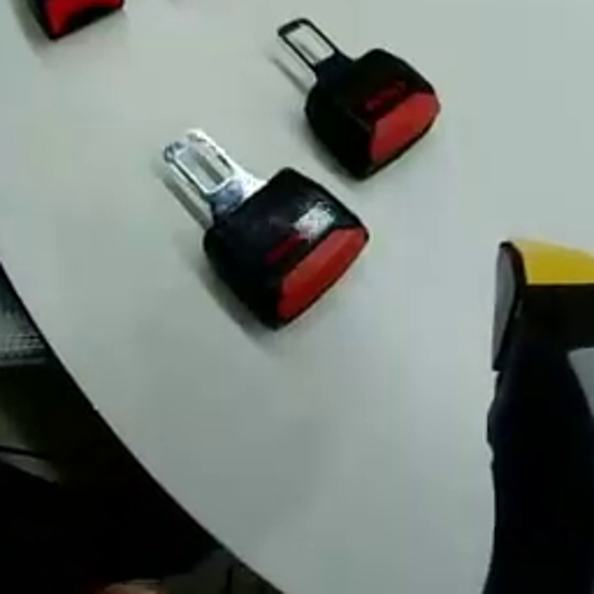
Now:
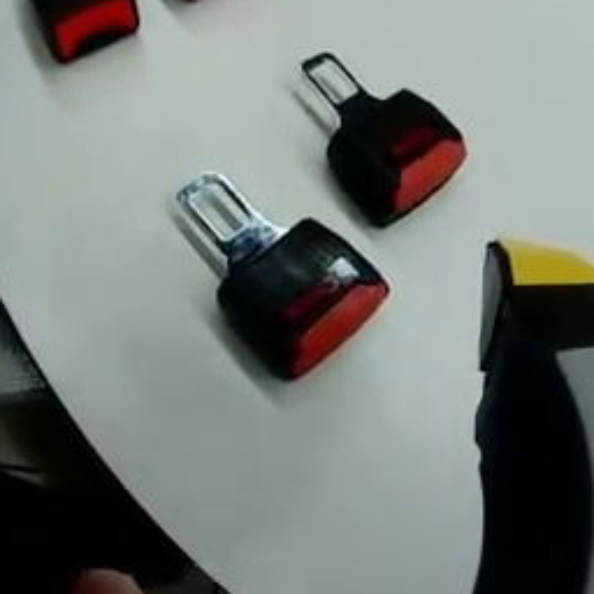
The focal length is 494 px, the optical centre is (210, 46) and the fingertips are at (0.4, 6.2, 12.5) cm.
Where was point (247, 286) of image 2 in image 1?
[230, 235]
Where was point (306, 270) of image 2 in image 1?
[286, 217]
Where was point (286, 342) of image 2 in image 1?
[270, 287]
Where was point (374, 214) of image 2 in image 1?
[353, 167]
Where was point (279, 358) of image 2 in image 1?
[265, 304]
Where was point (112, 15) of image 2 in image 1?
out of view
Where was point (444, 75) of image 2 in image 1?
[420, 43]
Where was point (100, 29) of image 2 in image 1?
[88, 6]
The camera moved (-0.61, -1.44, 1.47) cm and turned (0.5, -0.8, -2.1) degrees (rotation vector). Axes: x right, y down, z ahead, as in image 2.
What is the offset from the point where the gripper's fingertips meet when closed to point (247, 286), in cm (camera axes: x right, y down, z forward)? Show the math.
Same point in image 1: (230, 235)
Lens distortion: too large to triangulate
Depth ≈ 16.5 cm
Right of the camera ≈ 1.4 cm
Down from the camera ≈ 8.8 cm
Offset = (right, down, depth) - fingertips = (1.4, 8.8, 16.5) - (0.4, 6.2, 12.5) = (1.0, 2.6, 4.0) cm
Would the fingertips close on that exact spot? no
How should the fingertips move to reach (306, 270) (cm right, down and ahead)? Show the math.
Same point in image 1: (286, 217)
Lens distortion: too large to triangulate
Depth ≈ 16.5 cm
Right of the camera ≈ 3.5 cm
Down from the camera ≈ 8.2 cm
Offset = (right, down, depth) - fingertips = (3.5, 8.2, 16.5) - (0.4, 6.2, 12.5) = (3.1, 2.0, 4.0) cm
Would the fingertips close on that exact spot? no
